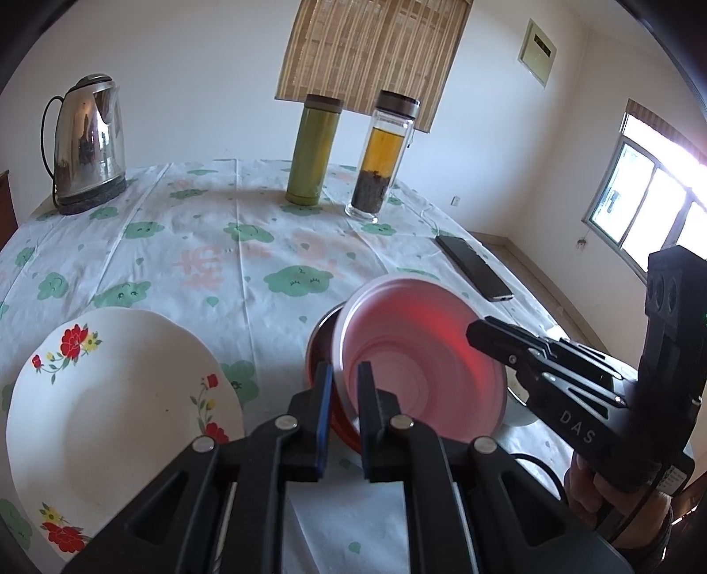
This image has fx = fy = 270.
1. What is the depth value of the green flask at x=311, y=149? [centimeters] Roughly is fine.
36 cm.
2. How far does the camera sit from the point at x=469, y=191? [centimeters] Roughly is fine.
223 cm.
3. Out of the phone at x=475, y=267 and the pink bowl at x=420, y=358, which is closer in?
The pink bowl.
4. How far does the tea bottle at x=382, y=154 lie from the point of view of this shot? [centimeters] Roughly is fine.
36 cm.
